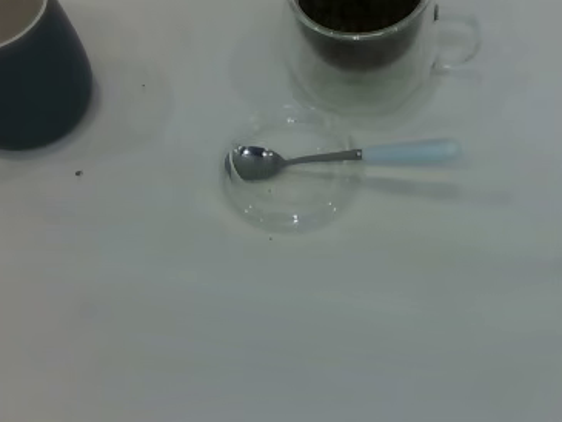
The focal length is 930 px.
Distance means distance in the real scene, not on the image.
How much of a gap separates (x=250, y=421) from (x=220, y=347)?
0.048 meters

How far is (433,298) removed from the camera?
52.6 cm

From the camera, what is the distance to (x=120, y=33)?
0.669 meters

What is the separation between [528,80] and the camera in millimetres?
610

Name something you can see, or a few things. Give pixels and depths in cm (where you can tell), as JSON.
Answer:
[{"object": "clear coffee cup", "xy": [365, 26]}, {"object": "cup lid", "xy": [287, 204], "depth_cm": 57.3}, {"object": "blue spoon", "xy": [344, 157], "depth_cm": 58.8}, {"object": "grey cup", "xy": [2, 83], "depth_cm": 56.3}]

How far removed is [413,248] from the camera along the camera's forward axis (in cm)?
54.6

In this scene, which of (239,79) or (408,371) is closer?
(408,371)

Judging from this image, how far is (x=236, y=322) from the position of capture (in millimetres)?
530

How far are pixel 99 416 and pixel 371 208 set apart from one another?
0.199 meters

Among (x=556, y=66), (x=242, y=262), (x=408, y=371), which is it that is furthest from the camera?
(x=556, y=66)

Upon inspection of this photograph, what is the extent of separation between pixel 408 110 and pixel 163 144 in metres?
0.159

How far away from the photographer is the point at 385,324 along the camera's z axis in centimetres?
52.0

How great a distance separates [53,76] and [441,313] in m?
0.272

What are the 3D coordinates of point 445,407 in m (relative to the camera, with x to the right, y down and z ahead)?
(0.087, 0.104, 0.488)

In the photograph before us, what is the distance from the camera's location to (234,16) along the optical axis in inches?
26.32

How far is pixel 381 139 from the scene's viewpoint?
1.954 feet

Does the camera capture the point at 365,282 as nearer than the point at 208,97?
Yes

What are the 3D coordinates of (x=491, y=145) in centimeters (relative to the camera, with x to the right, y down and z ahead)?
(13.2, -4.1, 58.3)
